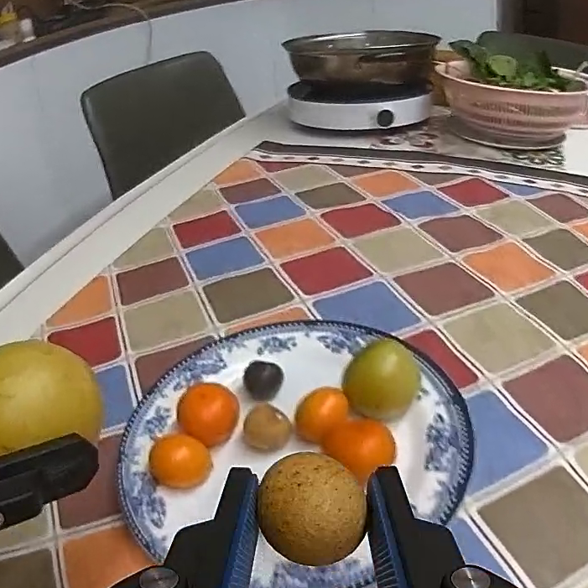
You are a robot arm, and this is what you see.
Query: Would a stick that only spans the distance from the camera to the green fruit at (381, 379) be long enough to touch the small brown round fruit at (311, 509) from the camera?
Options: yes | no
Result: yes
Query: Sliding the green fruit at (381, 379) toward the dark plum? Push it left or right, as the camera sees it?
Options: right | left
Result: left
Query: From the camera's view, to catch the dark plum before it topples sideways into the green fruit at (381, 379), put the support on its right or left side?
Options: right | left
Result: right
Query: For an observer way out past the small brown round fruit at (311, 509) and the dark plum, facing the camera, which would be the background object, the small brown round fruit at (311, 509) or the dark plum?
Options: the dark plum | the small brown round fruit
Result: the small brown round fruit
